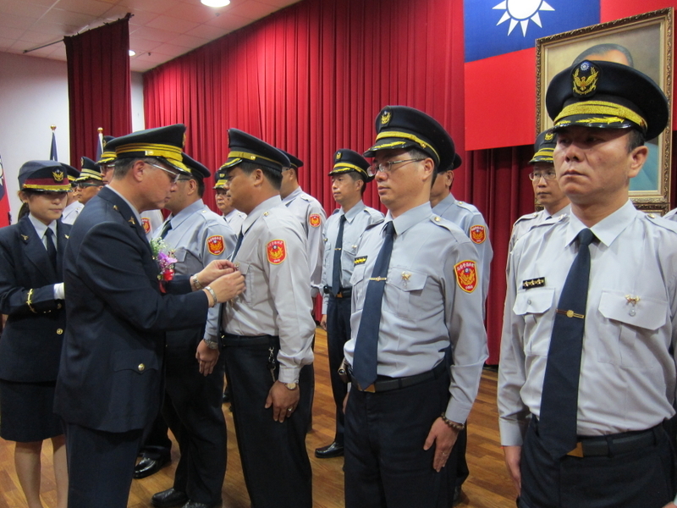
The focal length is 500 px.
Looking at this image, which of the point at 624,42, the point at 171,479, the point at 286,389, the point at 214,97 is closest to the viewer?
the point at 286,389

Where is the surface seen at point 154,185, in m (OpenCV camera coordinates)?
(-0.64, -0.24, 1.74)

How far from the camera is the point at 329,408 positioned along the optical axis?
3.62 metres

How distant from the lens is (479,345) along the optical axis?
1512 millimetres

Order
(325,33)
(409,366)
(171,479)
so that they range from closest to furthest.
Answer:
(409,366), (171,479), (325,33)

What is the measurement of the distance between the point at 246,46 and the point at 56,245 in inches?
217

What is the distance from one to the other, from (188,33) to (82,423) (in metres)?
6.87

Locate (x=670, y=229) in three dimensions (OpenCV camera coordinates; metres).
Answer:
(0.72, -0.05, 1.08)

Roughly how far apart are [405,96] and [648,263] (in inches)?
167

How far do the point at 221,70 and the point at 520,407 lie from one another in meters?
7.28

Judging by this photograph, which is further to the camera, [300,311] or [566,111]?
[300,311]

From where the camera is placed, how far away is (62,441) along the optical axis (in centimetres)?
222

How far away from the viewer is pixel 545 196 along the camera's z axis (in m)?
2.78

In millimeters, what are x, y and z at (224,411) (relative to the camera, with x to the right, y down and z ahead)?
(-831, 1152, 3627)

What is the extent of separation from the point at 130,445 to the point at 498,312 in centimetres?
339

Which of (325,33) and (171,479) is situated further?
(325,33)

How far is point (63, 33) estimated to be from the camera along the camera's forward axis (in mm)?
7117

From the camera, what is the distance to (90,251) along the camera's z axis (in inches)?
60.3

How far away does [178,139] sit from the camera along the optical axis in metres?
1.84

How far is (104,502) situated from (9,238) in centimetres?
121

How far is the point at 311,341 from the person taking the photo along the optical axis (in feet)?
6.41

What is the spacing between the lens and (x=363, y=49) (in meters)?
5.38

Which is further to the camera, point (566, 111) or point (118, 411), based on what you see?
point (118, 411)
